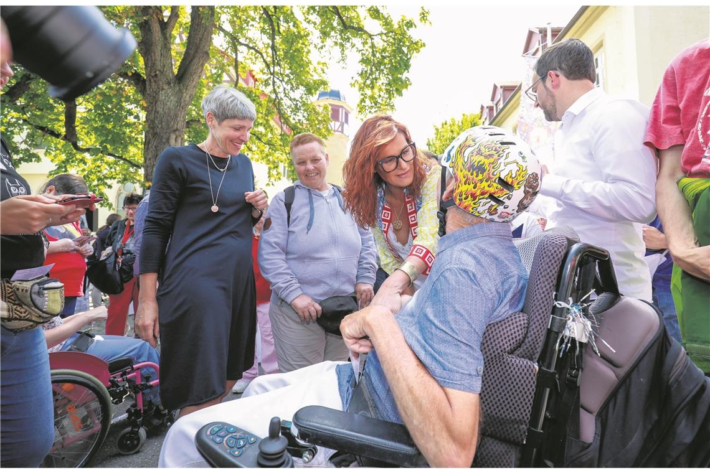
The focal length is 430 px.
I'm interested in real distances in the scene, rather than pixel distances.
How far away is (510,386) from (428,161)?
179 centimetres

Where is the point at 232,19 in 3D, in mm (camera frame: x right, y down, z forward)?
(-3285, -5826, 11625)

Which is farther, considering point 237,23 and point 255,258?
point 237,23

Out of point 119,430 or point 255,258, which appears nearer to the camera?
point 119,430

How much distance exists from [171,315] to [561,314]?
6.96 ft

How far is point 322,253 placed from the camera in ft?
10.7

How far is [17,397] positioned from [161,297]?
1.02 meters

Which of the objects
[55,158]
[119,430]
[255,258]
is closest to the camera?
[119,430]

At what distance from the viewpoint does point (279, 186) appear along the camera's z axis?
122 feet

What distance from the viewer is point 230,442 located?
1240 mm

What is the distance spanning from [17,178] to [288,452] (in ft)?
4.50

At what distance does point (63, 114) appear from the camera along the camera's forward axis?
1206 centimetres

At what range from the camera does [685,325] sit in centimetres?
157

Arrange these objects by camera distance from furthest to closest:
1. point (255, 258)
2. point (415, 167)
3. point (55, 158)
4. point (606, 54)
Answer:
point (55, 158), point (606, 54), point (255, 258), point (415, 167)

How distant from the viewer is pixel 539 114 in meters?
7.81

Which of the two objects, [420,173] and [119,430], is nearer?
[420,173]

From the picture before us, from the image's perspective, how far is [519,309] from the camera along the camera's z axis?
52.6 inches

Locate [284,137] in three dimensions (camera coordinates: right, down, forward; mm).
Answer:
(-2183, -3068, 13375)

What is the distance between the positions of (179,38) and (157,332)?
14.9m

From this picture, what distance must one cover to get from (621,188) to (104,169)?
17.5 m

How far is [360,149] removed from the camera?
2.54 meters

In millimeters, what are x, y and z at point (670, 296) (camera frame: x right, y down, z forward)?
(2037, 388, 2797)

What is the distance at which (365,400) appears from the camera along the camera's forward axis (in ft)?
4.99
